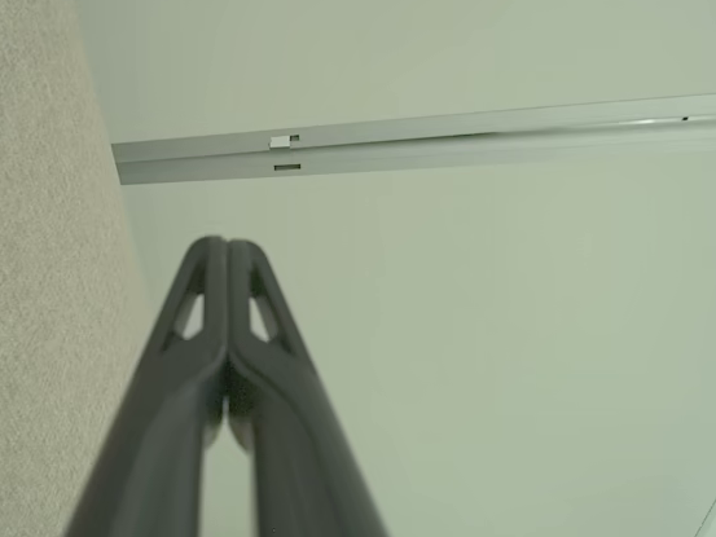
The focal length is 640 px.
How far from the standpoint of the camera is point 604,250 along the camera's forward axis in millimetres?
920

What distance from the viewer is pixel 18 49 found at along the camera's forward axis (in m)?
0.231

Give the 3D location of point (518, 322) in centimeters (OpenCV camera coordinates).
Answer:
(22.1, 7.5, 98.2)

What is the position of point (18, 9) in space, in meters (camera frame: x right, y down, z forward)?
(-0.137, -0.107, 0.229)

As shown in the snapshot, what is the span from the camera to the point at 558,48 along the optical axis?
2.426ft

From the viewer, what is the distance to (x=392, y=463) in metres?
1.158

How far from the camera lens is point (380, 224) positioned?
0.860 m

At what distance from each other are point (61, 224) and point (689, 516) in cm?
132.3

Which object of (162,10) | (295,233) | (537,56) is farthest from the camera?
(295,233)

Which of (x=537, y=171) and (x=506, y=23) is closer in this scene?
(x=506, y=23)

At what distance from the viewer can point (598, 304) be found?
0.973 meters

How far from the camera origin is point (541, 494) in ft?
4.036

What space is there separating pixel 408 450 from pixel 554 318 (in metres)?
0.344

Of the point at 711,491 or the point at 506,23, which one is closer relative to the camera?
the point at 506,23

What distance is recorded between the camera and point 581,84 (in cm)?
77.1

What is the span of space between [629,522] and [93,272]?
1.236 metres

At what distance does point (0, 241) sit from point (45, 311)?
4.9 cm

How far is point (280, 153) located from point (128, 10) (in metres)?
0.248

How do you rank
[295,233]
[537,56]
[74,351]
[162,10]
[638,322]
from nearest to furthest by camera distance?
1. [74,351]
2. [162,10]
3. [537,56]
4. [295,233]
5. [638,322]

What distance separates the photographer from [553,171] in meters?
0.841

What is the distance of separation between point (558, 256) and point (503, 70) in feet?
0.939

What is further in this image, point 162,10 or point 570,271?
point 570,271

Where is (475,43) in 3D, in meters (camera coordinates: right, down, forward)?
(0.126, -0.247, 0.720)
